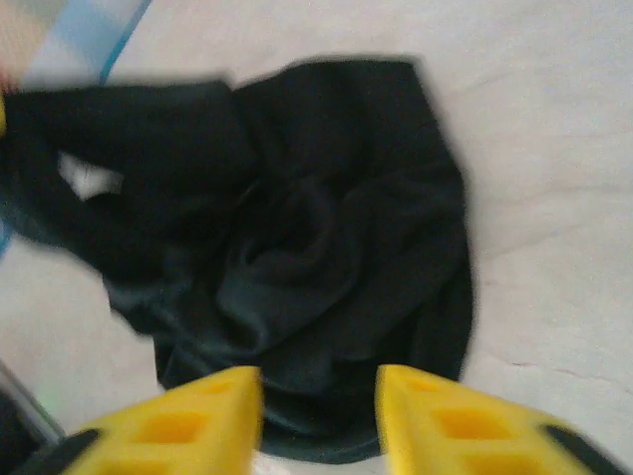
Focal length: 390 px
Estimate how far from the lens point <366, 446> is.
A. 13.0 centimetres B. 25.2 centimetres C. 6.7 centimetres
B. 25.2 centimetres

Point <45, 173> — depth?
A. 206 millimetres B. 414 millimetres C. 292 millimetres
A. 206 millimetres

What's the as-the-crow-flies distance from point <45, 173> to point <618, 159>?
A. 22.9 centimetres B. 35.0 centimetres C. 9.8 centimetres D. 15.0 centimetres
B. 35.0 centimetres

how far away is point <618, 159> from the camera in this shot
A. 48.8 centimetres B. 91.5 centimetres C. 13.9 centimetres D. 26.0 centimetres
D. 26.0 centimetres

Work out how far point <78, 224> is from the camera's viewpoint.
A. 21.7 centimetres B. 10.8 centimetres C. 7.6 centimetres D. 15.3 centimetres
A. 21.7 centimetres

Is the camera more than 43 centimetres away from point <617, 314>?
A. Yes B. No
B. No

